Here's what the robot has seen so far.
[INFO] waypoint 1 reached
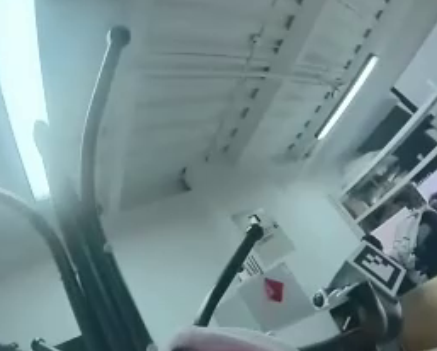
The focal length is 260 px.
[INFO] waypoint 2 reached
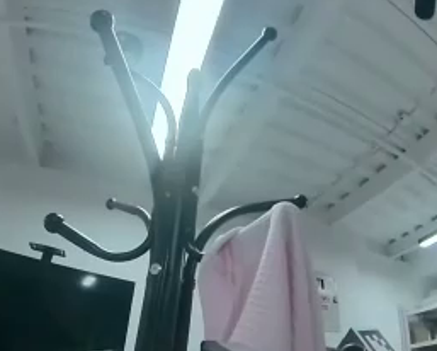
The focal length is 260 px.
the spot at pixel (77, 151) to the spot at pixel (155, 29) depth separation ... 2.4 ft
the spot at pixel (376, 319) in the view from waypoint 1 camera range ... 0.7 ft
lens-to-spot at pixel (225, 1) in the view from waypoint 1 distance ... 5.4 ft
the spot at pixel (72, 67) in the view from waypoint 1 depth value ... 4.3 ft
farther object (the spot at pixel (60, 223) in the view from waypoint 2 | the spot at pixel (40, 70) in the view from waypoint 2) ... The spot at pixel (40, 70) in the view from waypoint 2
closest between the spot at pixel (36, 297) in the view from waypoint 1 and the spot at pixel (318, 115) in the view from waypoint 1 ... The spot at pixel (36, 297) in the view from waypoint 1
